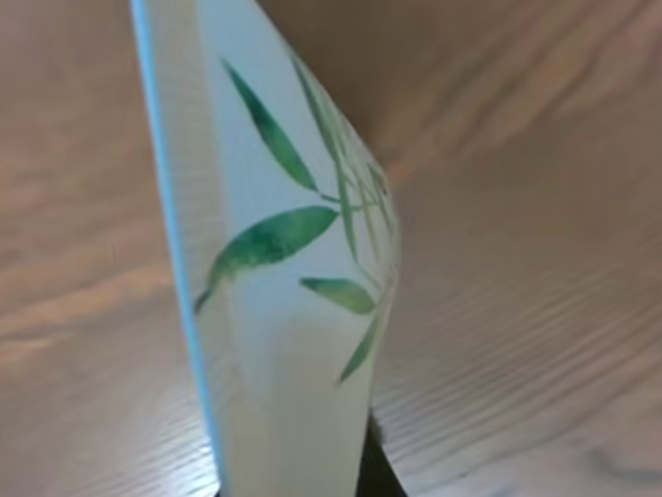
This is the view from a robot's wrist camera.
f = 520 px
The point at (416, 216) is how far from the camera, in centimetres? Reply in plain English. The range from the camera to the point at (416, 216) is 29.3 centimetres.
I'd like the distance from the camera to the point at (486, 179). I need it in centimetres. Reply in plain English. Relative to the camera, the point at (486, 179) sits at a depth of 29.3 centimetres.
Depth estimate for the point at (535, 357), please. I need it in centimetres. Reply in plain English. The depth of the point at (535, 357) is 29.8 centimetres.
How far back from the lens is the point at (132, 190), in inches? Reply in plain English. From where the picture was taken, the point at (132, 190) is about 11.3 inches away.
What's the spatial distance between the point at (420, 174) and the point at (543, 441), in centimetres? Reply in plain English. The real-world distance between the point at (420, 174) and the point at (543, 441) is approximately 16.7 centimetres.
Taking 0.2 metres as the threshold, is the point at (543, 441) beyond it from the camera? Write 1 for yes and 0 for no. 1
